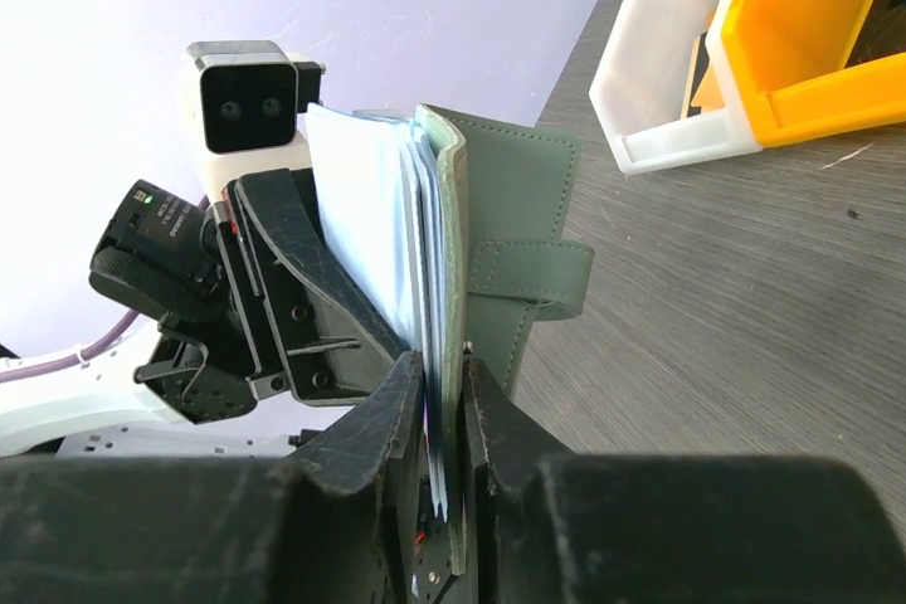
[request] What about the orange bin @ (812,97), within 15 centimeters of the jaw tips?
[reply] No.
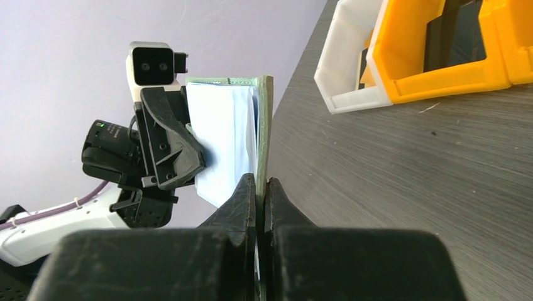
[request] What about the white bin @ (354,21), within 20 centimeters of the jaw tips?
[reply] No.
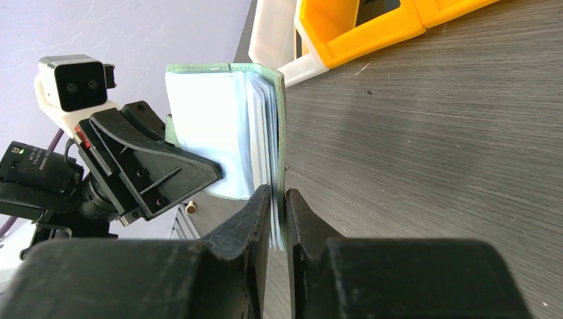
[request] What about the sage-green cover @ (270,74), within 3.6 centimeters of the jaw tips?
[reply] No.
